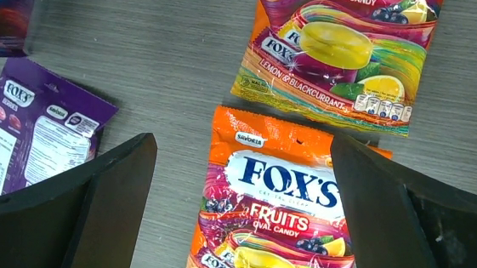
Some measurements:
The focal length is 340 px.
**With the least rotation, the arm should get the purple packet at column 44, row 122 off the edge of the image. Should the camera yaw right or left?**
Right.

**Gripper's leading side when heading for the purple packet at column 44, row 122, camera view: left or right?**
Left.

